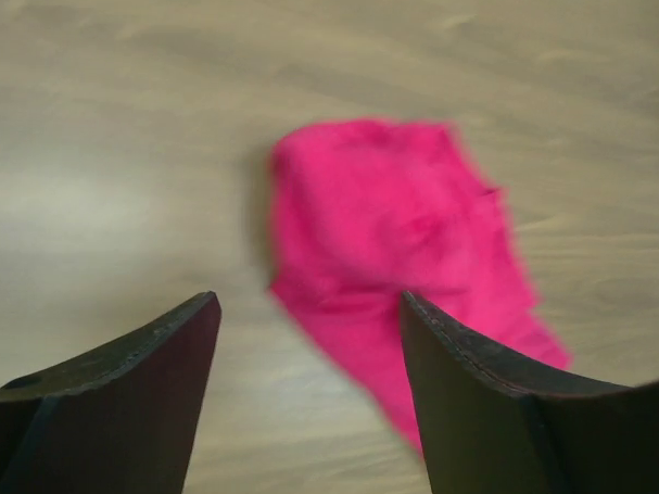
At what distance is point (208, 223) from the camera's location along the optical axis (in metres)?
0.27

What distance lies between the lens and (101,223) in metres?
0.25

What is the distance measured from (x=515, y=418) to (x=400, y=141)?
28.4 centimetres

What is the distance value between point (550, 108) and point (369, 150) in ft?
0.68

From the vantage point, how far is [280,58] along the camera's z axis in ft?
0.97

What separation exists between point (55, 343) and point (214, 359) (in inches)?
3.58

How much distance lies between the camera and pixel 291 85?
11.79 inches

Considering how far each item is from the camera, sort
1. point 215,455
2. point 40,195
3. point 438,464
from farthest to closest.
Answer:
point 215,455 → point 40,195 → point 438,464

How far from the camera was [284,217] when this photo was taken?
273mm

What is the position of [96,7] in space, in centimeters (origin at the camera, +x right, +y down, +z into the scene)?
(-13.9, -14.3, 25.2)

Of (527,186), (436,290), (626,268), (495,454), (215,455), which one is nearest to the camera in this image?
(495,454)

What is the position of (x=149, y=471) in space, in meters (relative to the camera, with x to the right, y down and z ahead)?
(-0.039, 0.049, 0.090)

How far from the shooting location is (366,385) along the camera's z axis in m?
0.31

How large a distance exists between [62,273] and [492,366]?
24.5 cm

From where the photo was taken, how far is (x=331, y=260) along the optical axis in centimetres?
27.4

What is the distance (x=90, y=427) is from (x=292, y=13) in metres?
0.30

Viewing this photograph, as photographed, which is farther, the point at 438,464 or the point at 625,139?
the point at 625,139

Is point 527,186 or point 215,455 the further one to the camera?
point 527,186

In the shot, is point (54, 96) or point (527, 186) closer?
point (54, 96)

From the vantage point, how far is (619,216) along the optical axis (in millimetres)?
433

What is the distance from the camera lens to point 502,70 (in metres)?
0.38

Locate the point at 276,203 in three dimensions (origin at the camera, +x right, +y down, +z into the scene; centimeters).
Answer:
(-3.5, -2.9, 28.2)

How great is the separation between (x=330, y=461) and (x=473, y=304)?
0.16m
